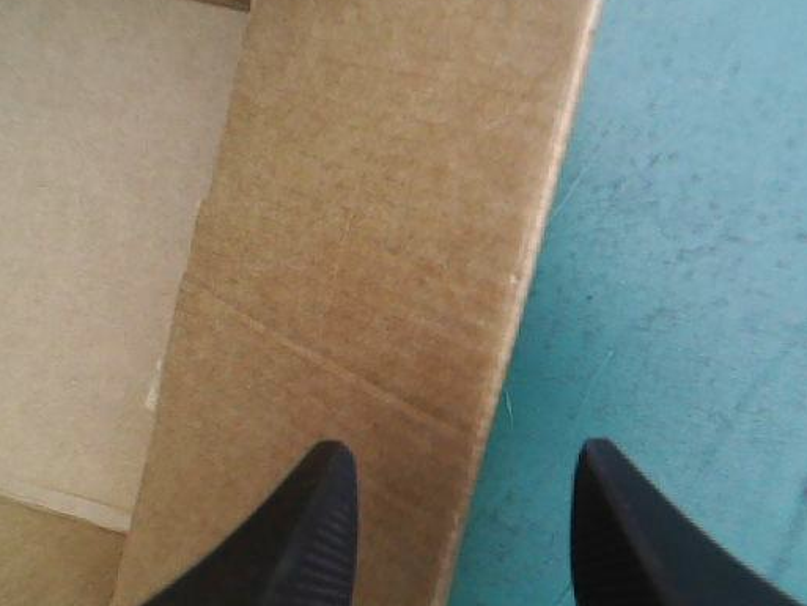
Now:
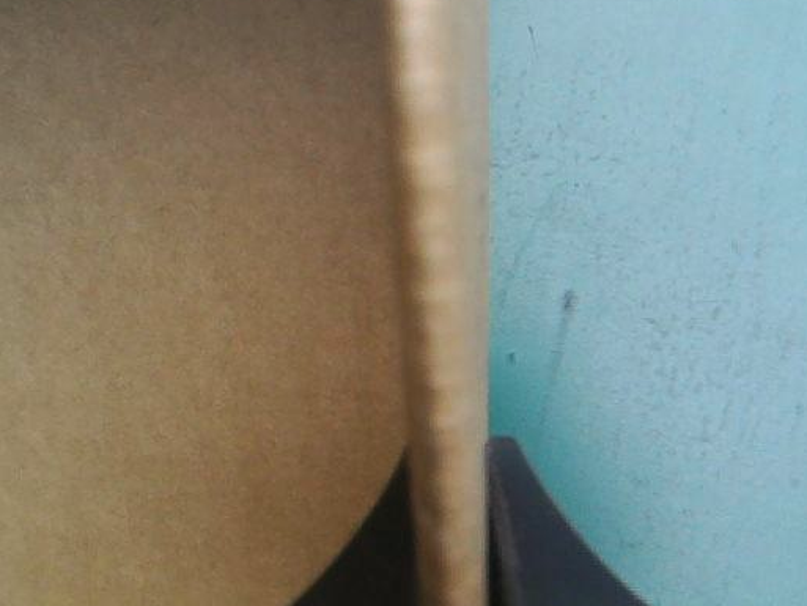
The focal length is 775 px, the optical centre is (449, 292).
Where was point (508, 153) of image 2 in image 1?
[762, 224]
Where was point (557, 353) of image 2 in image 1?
[780, 562]
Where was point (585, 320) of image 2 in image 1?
out of view
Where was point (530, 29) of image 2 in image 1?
out of view
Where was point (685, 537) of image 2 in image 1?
out of view
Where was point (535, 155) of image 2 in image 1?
[806, 234]
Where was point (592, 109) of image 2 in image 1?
out of view
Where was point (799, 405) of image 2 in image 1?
out of view
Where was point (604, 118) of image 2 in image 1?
out of view
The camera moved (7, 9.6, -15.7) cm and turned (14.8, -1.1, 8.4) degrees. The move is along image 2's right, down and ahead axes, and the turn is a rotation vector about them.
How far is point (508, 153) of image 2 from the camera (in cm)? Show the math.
Same point in image 1: (762, 224)
Lens distortion: small
With the camera's turn undone = (762, 224) rotated by (-14.8, 1.1, -8.4) degrees = (782, 378)
Shift in x = 782 - 508 = 274 px
Pixels from centre = 782 - 449 = 333 px
Depth = (focal length * move right - pixels from centre * move ahead) / shift = (775 * 7 - 333 * (-15.7)) / 274 = (5425 - (-5228.1)) / 274 = 10653.1 / 274 = 38.9 cm
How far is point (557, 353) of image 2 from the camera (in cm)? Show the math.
Same point in image 1: (780, 562)
Lens distortion: small
With the camera's turn undone = (780, 562) rotated by (-14.8, 1.1, -8.4) degrees = (899, 754)
Shift in y = 754 - 353 = 401 px
Pixels from centre = 754 - 292 = 462 px
Depth = (focal length * move down - pixels from centre * move ahead) / shift = (775 * 9.6 - 462 * (-15.7)) / 401 = (7440 - (-7253.4)) / 401 = 14693.4 / 401 = 36.6 cm
